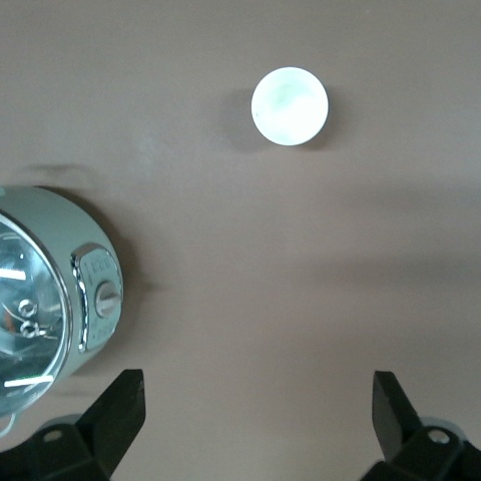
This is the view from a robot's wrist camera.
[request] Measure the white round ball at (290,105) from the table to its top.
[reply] The white round ball at (290,105) stands 7.8 cm high.
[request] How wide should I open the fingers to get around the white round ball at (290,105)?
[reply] Measured across, the white round ball at (290,105) comes to 7.9 cm.
